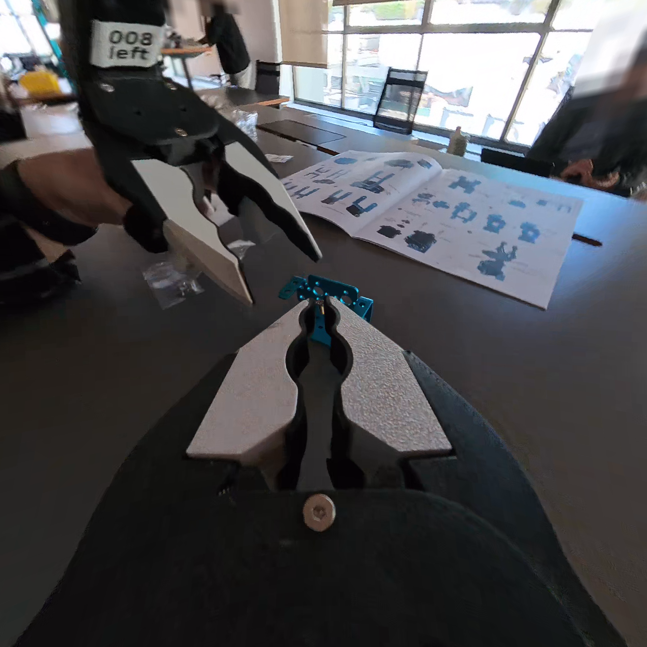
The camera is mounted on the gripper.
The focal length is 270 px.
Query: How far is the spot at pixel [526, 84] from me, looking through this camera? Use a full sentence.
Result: Looking through the camera, the spot at pixel [526, 84] is about 99.3 inches away.
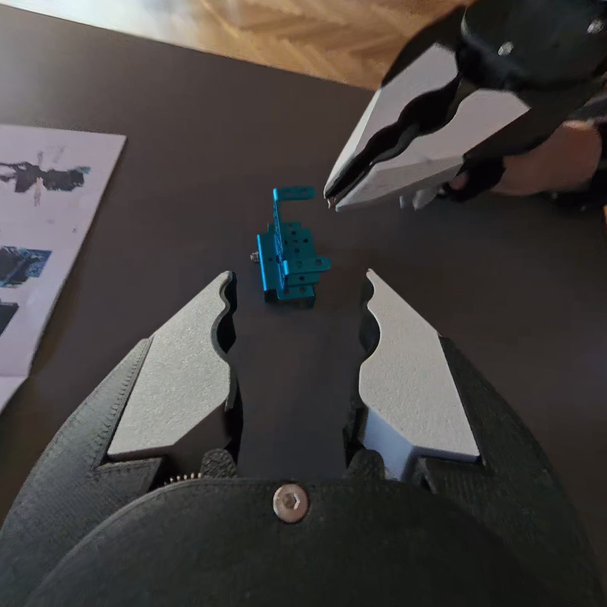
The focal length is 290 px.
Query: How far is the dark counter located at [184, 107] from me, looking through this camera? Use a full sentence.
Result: Looking through the camera, the dark counter located at [184, 107] is about 10.9 inches away.
